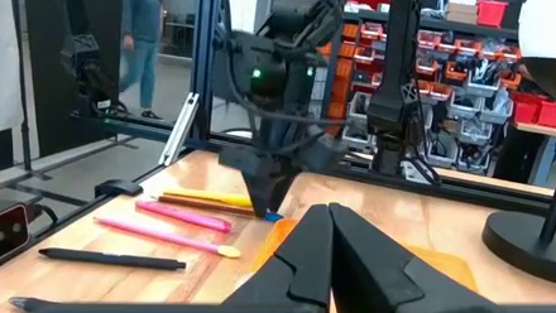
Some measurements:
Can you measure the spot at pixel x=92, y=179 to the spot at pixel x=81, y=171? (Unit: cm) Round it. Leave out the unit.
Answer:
19
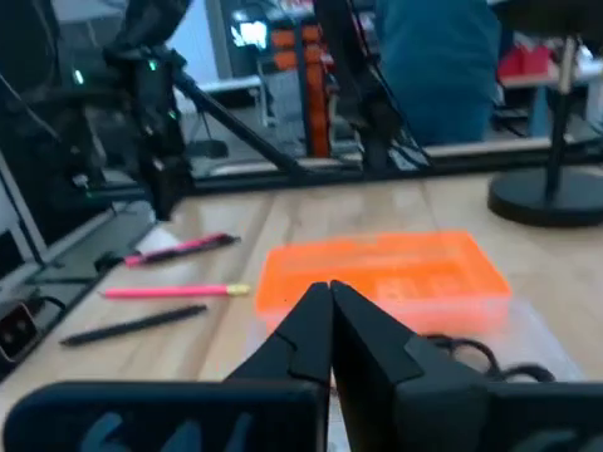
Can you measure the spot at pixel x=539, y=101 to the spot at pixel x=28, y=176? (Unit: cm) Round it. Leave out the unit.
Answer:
298
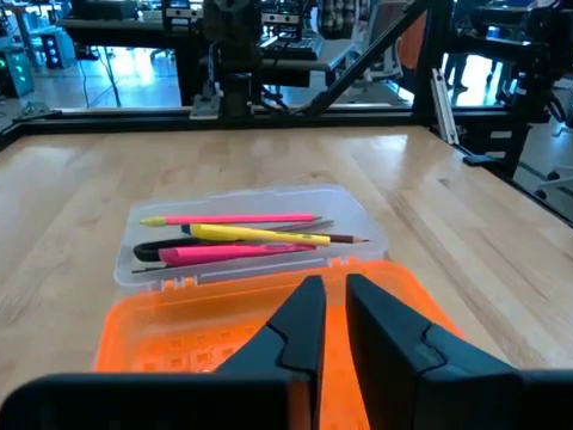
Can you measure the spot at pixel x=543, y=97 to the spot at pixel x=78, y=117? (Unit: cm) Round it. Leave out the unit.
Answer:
91
